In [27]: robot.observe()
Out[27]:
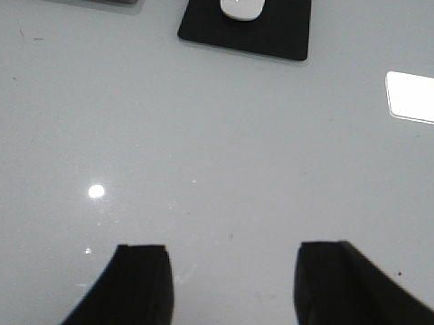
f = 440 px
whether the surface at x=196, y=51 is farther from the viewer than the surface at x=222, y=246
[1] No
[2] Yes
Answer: [2]
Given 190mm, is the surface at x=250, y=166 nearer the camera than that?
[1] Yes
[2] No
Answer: [2]
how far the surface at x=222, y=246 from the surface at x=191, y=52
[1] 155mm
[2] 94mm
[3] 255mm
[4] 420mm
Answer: [3]
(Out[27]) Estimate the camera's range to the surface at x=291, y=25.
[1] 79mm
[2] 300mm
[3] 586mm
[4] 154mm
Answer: [3]
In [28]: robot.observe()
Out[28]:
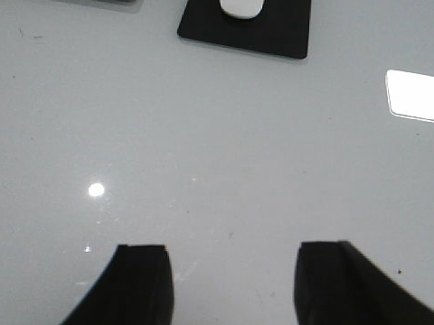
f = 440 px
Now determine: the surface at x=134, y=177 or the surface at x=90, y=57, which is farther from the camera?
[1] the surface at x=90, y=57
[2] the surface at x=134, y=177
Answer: [1]
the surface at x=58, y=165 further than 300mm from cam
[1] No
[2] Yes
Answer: [2]
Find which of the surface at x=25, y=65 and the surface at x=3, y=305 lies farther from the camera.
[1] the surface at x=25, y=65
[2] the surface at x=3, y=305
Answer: [1]
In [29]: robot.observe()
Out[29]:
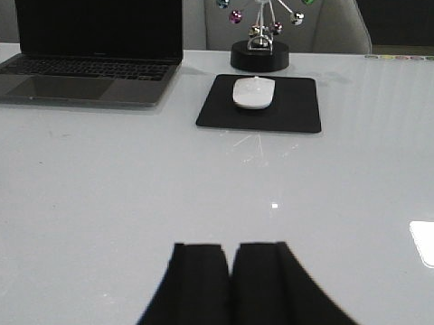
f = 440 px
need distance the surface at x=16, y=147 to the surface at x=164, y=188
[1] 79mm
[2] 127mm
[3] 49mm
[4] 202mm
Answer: [4]
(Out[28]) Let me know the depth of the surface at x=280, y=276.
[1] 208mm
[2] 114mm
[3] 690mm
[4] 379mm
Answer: [4]
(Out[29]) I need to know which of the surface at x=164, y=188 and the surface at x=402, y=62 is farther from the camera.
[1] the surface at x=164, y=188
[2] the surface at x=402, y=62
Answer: [2]
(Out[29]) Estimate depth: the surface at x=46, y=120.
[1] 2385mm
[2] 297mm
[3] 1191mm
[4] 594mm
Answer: [4]
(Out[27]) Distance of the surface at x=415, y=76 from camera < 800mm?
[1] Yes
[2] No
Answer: [1]
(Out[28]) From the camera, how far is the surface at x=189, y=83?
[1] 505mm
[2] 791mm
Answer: [1]
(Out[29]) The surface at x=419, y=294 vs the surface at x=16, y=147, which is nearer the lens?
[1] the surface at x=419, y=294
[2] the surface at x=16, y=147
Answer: [1]
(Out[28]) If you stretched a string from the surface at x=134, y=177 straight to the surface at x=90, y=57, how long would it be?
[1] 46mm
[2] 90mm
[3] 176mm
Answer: [3]
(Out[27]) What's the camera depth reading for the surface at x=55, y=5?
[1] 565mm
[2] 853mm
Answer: [1]
